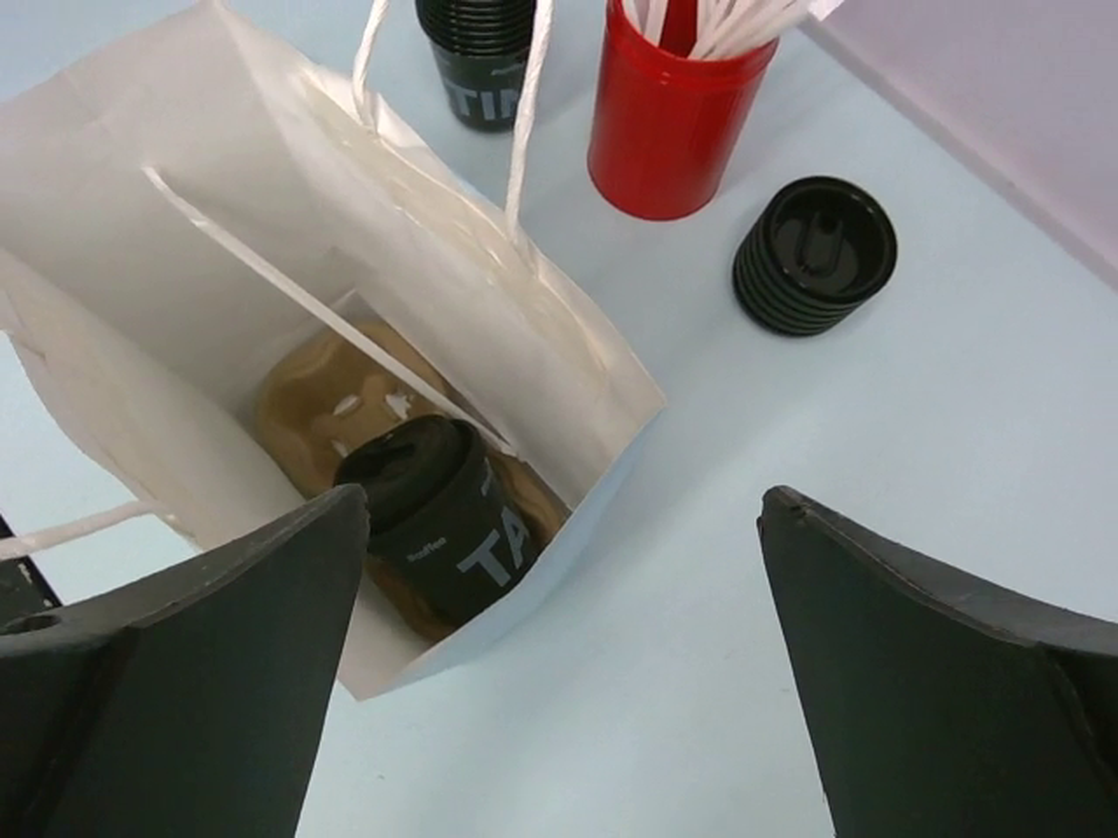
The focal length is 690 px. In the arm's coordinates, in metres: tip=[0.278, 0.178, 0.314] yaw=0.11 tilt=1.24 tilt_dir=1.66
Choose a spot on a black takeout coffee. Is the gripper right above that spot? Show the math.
Black takeout coffee: at (435, 514)
Going straight down, the gripper lands at: (541, 613)
Error right in the image ~ -0.053 m
Error up in the image ~ 0.036 m
Image right, in the arm's axes = (cos(yaw), sin(yaw)) = (cos(0.11), sin(0.11)) = (0.994, 0.110)
Image up, in the arm's axes = (-sin(yaw), cos(yaw)) = (-0.110, 0.994)
Move = error right * image right + error up * image up = -0.053 * (0.994, 0.110) + 0.036 * (-0.110, 0.994) = (-0.057, 0.030) m
Goal = tip + move = (0.278, 0.178) + (-0.057, 0.030) = (0.221, 0.208) m
Distance to move = sqrt((-0.057)**2 + 0.030**2) = 0.064 m
Lined up (within 0.02 m)? 0.064 >= 0.02, so no
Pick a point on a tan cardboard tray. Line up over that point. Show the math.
Tan cardboard tray: at (320, 393)
Going straight down, the gripper lands at: (541, 613)
Error right in the image ~ -0.144 m
Error up in the image ~ 0.133 m
Image right, in the arm's axes = (cos(yaw), sin(yaw)) = (cos(0.11), sin(0.11)) = (0.994, 0.110)
Image up, in the arm's axes = (-sin(yaw), cos(yaw)) = (-0.110, 0.994)
Move = error right * image right + error up * image up = -0.144 * (0.994, 0.110) + 0.133 * (-0.110, 0.994) = (-0.158, 0.116) m
Goal = tip + move = (0.278, 0.178) + (-0.158, 0.116) = (0.120, 0.294) m
Distance to move = sqrt((-0.158)**2 + 0.116**2) = 0.196 m
Lined up already (within 0.02 m)? 0.196 >= 0.02, so no
